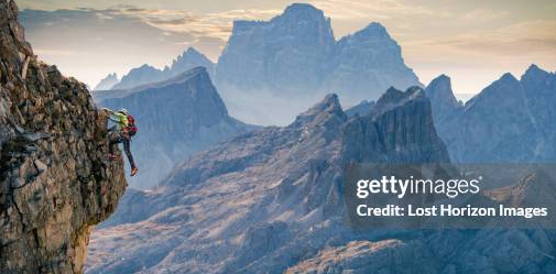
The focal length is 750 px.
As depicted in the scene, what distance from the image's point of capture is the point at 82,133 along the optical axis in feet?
175

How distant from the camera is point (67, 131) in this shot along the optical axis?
5177 cm

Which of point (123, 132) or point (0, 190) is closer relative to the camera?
point (0, 190)

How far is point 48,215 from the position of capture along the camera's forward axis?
45807mm

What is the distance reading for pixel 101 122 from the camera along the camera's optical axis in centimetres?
5633

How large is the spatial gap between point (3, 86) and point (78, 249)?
12.8 metres

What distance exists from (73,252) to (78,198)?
11.9 feet

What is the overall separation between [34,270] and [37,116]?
1026cm

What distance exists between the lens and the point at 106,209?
56.3 metres

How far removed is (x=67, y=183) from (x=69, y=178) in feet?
2.13

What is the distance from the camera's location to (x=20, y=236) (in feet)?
142

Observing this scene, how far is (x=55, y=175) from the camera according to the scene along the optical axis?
47288 millimetres

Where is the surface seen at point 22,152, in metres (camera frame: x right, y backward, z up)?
(-14.87, -43.74, -0.90)

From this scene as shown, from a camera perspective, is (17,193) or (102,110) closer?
(17,193)

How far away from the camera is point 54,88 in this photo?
53235 mm

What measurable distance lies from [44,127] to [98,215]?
8891 mm

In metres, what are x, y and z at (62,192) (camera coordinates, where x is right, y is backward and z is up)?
(-13.79, -47.97, -3.51)

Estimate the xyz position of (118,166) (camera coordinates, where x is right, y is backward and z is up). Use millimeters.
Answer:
(-12035, -56528, -2233)

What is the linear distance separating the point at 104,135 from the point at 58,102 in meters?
5.27

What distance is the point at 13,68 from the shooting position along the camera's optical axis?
48.7 meters

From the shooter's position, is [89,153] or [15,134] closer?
[15,134]
